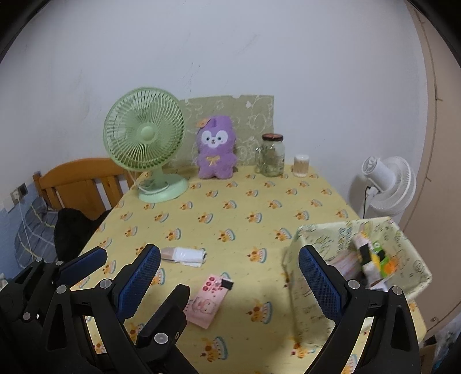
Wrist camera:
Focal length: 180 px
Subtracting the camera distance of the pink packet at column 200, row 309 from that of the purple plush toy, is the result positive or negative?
positive
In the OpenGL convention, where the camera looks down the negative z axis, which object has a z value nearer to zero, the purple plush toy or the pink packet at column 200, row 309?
the pink packet
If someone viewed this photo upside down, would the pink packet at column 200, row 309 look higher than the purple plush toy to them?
yes
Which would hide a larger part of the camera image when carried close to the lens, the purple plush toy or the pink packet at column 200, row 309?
the purple plush toy
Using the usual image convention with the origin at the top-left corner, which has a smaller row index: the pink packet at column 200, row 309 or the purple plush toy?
the purple plush toy
